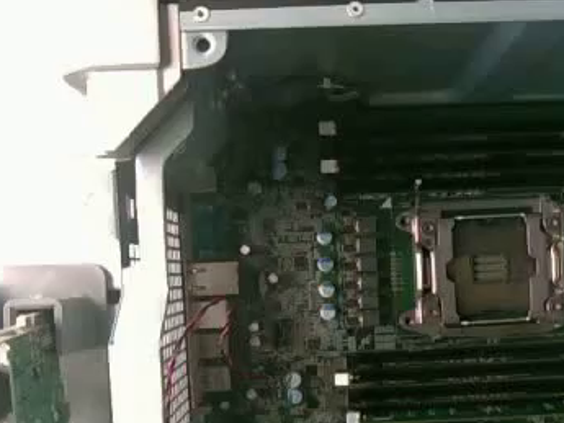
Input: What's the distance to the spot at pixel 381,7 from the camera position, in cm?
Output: 22
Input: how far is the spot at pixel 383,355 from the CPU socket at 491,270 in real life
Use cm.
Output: 8
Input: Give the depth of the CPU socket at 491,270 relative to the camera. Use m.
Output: 0.35
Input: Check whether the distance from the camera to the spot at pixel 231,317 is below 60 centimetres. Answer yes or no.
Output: Yes
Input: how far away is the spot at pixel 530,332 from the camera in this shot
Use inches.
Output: 13
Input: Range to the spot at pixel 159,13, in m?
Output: 0.22
